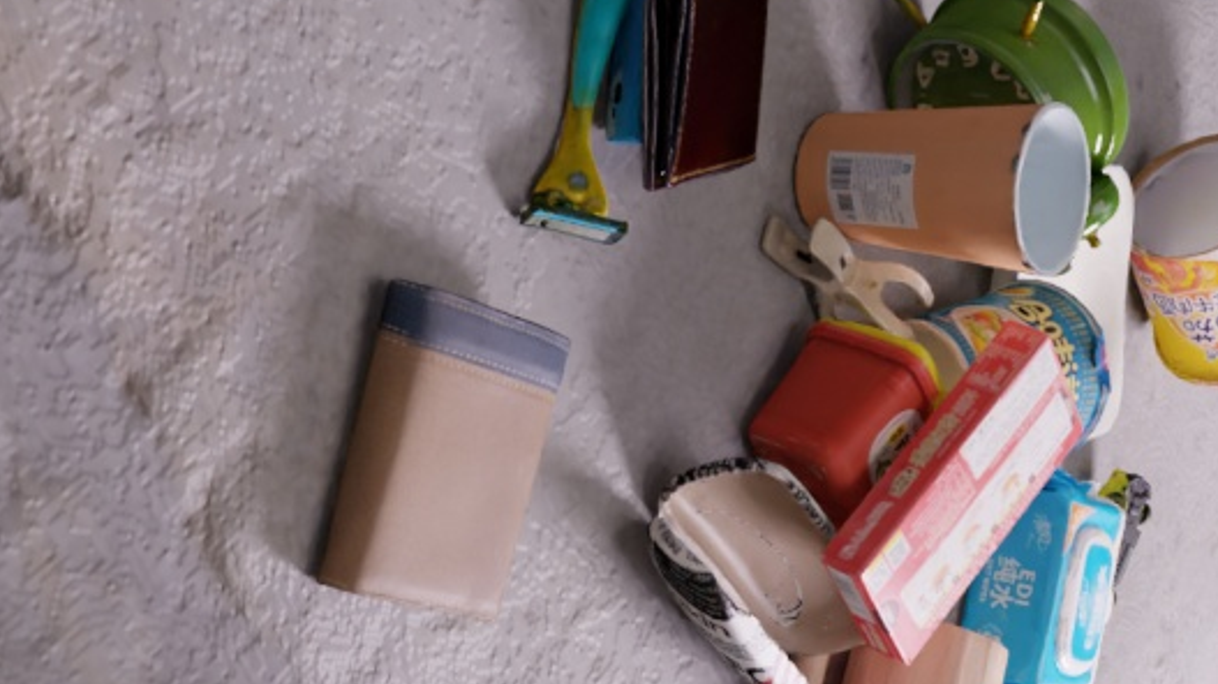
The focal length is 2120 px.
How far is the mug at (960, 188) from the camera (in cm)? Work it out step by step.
Endpoints: (792, 181), (1091, 181)
Physical span ≈ 13.9 cm
Apparent span = 1091 - 792 = 299 px
Depth = focal length · physical span / apparent span = 2120 · 13.9 / 299 = 98.6 cm
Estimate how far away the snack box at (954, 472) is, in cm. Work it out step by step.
Endpoints: (1058, 353), (854, 623)
Physical span ≈ 15.7 cm
Apparent span = √((1058 - 854)² + (623 - 353)²) = 338 px
Depth = focal length · physical span / apparent span = 2120 · 15.7 / 338 = 98.5 cm
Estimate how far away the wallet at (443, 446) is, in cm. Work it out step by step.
Endpoints: (479, 302), (404, 603)
Physical span ≈ 11.5 cm
Apparent span = √((479 - 404)² + (603 - 302)²) = 310 px
Depth = focal length · physical span / apparent span = 2120 · 11.5 / 310 = 78.6 cm
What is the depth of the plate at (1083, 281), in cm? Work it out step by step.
Endpoints: (1107, 166), (1090, 440)
Physical span ≈ 15.7 cm
Apparent span = √((1107 - 1090)² + (440 - 166)²) = 275 px
Depth = focal length · physical span / apparent span = 2120 · 15.7 / 275 = 121.0 cm
